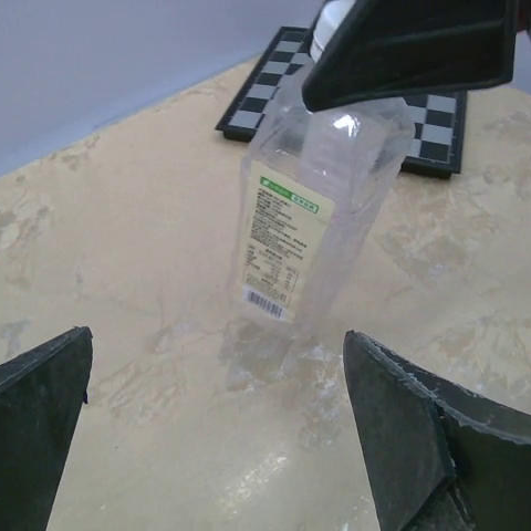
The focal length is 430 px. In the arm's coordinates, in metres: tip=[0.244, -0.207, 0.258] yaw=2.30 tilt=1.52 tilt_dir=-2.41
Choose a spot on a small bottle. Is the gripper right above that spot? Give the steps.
Small bottle: pixel (318, 170)
Going straight down, the gripper lands at: (252, 492)
Offset right in the picture: about 0.048 m
Offset up in the picture: about 0.105 m
Picture right, in the arm's axes = (cos(yaw), sin(yaw)) = (cos(2.30), sin(2.30)) = (-0.666, 0.746)
Picture up, in the arm's axes = (-sin(yaw), cos(yaw)) = (-0.746, -0.666)
Move = offset right * picture right + offset up * picture up = 0.048 * (-0.666, 0.746) + 0.105 * (-0.746, -0.666) = (-0.110, -0.034) m
Goal = tip + move = (0.244, -0.207) + (-0.110, -0.034) = (0.134, -0.241) m
Distance to move = sqrt((-0.110)^2 + (-0.034)^2) = 0.115 m
Lined up (within 0.02 m)? 0.115 >= 0.02, so no
